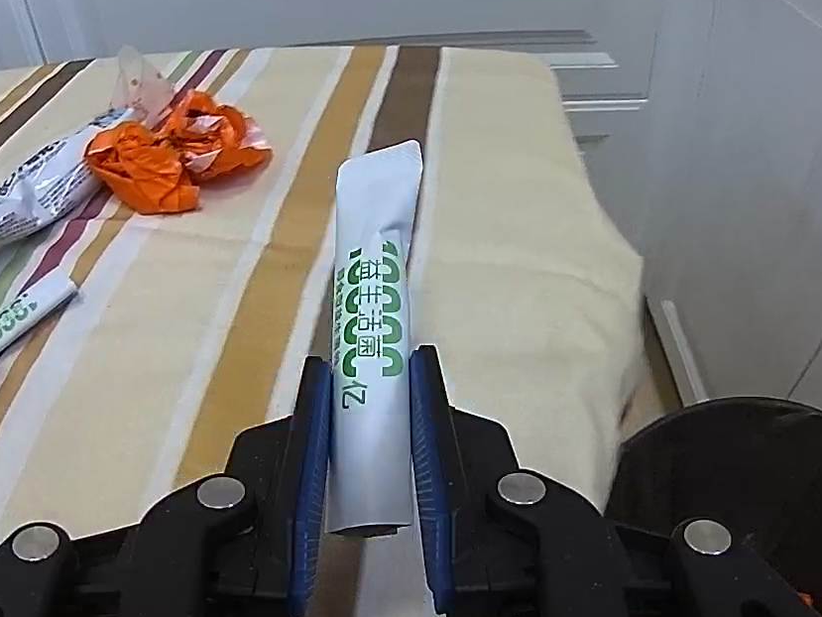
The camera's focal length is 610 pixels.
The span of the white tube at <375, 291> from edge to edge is 1.7 centimetres.
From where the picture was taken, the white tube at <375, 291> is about 13.4 centimetres away.
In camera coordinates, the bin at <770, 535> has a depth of 33.8 centimetres.
